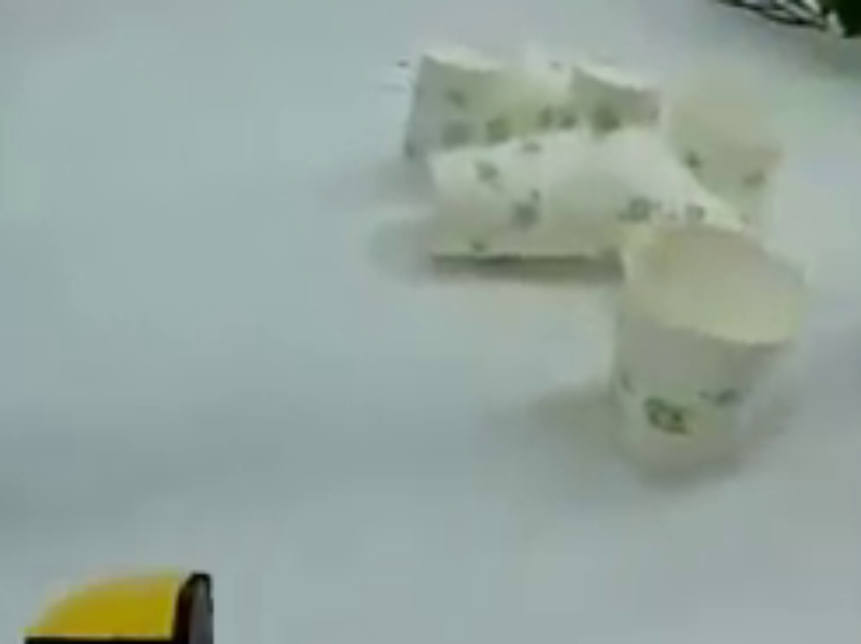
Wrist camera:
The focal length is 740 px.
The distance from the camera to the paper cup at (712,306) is 10.2 inches.
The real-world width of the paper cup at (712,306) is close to 2.3 inches.
